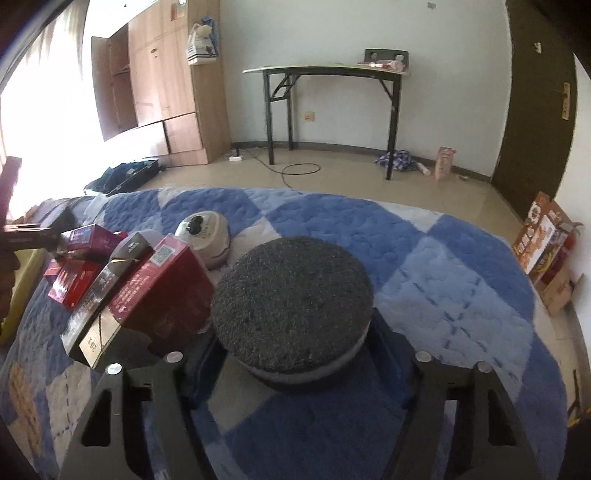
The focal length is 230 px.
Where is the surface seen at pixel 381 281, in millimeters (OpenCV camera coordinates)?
(55, 21, 148)

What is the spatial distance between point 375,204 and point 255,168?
137.1cm

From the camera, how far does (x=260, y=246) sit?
0.110 metres

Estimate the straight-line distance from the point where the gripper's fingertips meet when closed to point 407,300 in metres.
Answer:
0.068

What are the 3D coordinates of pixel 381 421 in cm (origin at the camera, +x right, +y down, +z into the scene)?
(4.0, 8.5, 8.5)

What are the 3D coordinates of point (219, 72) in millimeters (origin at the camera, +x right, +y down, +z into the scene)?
(-634, -1388, 1308)

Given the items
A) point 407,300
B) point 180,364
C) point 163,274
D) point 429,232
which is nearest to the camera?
point 180,364

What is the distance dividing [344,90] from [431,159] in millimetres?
831

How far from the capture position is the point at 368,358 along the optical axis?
0.111 meters

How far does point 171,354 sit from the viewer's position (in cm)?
7.4

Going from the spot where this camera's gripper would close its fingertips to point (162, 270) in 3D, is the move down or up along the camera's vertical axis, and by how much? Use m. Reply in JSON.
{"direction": "up", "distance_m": 0.026}

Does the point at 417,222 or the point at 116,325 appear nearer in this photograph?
the point at 116,325

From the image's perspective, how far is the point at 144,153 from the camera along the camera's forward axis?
1.541 metres

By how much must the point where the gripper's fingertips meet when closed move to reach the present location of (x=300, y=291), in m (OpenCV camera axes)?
(-0.001, -0.020, -0.039)

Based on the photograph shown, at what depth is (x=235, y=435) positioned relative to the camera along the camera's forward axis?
86 mm

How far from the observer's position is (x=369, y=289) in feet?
0.292

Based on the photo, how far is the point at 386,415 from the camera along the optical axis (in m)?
0.087

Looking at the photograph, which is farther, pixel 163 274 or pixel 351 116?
pixel 351 116

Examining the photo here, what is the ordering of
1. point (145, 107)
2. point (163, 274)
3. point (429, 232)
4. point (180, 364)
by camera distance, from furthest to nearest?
1. point (145, 107)
2. point (429, 232)
3. point (163, 274)
4. point (180, 364)

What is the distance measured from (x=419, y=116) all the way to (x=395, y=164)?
1.461ft

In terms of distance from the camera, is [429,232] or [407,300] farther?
[429,232]

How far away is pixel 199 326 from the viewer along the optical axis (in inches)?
5.18

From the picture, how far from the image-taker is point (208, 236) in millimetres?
160

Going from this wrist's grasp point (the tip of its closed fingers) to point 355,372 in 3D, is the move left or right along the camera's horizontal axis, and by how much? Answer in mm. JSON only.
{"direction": "right", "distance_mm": 28}

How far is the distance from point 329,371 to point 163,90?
190.9 cm

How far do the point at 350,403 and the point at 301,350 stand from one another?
54 mm

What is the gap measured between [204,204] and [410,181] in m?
1.384
